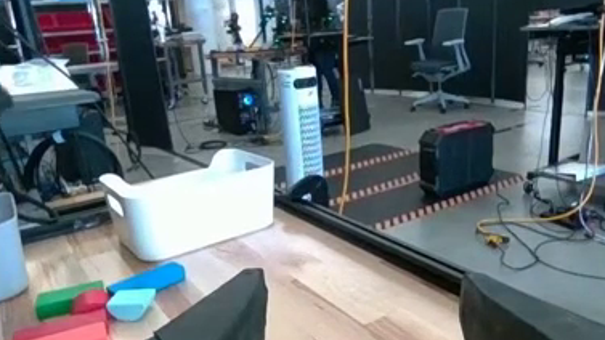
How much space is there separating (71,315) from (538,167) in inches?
141.74

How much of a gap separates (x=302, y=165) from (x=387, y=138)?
2.765 m

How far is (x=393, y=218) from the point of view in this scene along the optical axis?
10.320ft

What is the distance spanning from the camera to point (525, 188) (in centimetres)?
344.4

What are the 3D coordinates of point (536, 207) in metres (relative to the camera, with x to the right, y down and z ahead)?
(1.433, 0.232, 3.126)

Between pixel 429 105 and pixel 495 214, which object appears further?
pixel 429 105

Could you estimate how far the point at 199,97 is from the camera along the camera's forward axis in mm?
5362

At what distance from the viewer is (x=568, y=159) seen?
3365 millimetres

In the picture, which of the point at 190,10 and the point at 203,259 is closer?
the point at 203,259

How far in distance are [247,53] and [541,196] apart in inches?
125.00

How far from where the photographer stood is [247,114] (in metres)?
5.166

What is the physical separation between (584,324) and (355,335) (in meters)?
0.368

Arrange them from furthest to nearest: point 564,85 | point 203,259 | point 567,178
point 564,85 > point 567,178 > point 203,259

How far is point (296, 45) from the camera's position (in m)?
4.923

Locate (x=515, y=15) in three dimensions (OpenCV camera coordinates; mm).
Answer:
(1931, -1395, 4727)

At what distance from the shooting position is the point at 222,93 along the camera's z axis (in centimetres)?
520.0

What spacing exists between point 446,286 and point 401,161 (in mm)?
3886

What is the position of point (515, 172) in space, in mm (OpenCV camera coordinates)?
(1561, 20, 3761)

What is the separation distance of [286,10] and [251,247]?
4816 mm

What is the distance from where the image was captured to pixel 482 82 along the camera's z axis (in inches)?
203.38

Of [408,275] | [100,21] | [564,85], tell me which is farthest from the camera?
[100,21]

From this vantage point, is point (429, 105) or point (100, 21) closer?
point (100, 21)

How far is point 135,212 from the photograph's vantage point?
57.9 cm
